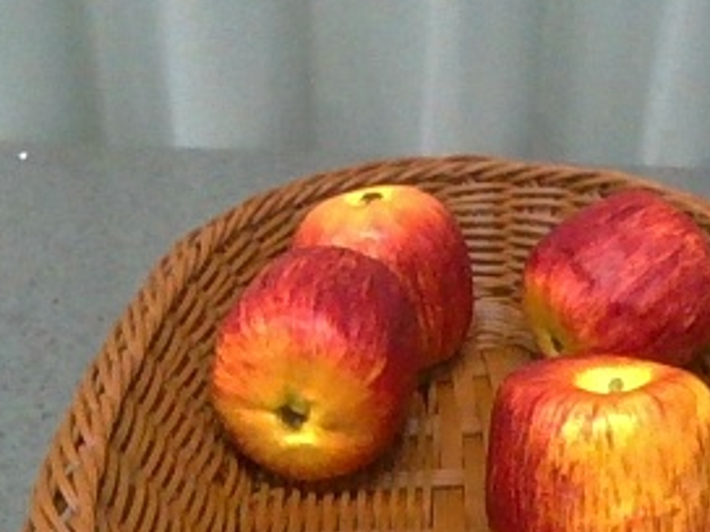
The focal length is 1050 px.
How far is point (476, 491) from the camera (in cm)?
34.3
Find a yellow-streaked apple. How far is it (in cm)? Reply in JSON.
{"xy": [395, 222], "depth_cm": 37.1}
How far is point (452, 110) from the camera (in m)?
0.656
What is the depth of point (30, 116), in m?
0.688
